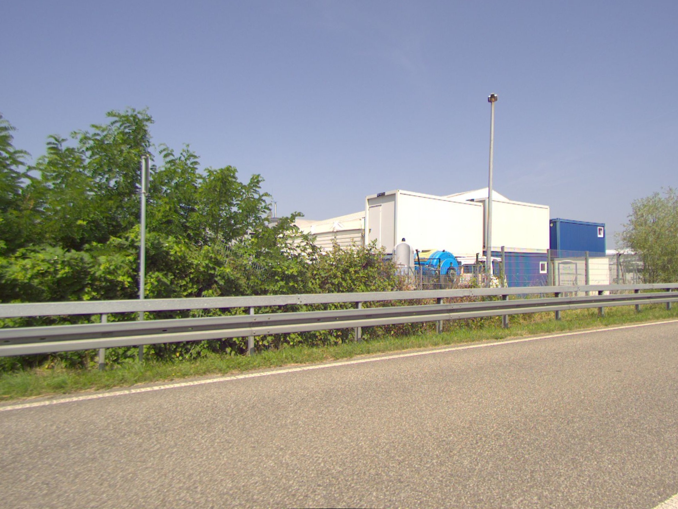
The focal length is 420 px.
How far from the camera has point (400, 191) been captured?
63.1 ft

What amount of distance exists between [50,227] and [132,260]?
2048 millimetres

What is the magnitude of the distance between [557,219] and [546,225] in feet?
2.28

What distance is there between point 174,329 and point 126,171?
364 centimetres

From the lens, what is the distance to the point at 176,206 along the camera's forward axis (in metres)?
8.53

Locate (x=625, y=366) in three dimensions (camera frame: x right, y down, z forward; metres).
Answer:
(4.05, 1.53, 5.92)

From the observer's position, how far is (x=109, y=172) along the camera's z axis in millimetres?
7534

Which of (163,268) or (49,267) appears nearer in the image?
(49,267)

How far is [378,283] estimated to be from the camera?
947 cm

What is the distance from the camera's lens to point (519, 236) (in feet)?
80.3

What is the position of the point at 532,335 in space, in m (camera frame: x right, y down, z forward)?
(3.71, 1.49, 8.01)

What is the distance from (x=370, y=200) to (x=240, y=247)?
492 inches

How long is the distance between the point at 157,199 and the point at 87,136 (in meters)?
1.91

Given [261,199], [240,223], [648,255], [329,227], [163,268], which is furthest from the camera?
[329,227]

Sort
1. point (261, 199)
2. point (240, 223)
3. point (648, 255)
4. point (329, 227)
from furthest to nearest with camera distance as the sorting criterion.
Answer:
point (329, 227) → point (648, 255) → point (240, 223) → point (261, 199)

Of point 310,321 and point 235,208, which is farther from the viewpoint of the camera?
point 235,208

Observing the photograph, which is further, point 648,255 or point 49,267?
point 648,255

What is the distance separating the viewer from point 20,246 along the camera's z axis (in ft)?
23.7

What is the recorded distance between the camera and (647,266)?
17783mm

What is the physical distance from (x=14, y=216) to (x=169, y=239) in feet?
7.83

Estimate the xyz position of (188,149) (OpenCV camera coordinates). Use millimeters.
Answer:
(-3323, -2226, 9183)

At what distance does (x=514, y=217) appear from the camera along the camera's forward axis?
79.1 feet

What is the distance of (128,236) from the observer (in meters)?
8.10
